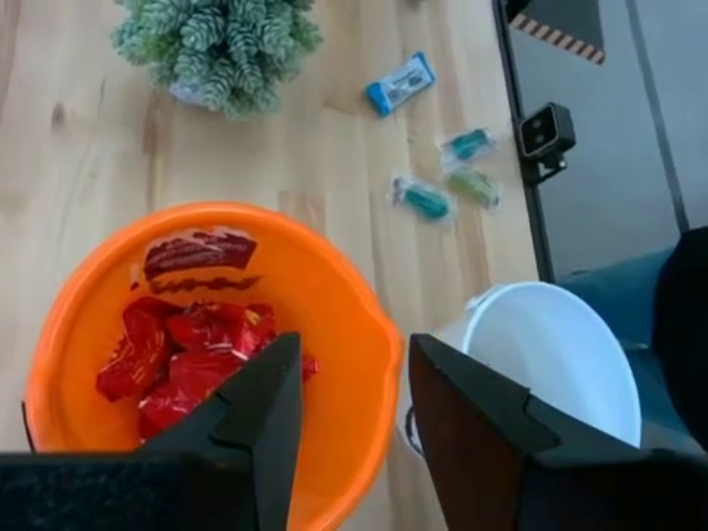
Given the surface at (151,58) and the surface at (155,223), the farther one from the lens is the surface at (151,58).
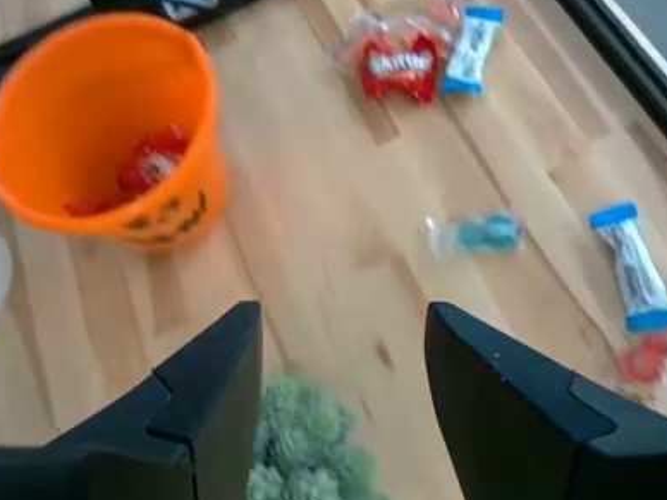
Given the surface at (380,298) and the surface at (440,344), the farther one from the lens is the surface at (380,298).
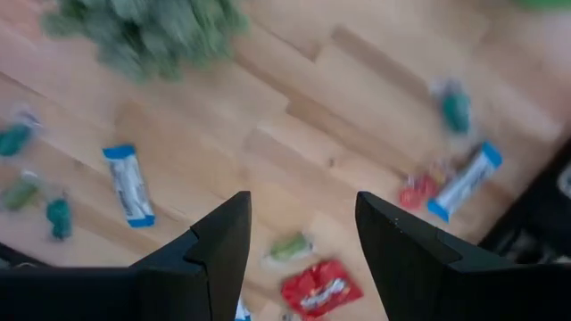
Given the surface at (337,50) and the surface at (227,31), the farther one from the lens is the surface at (337,50).
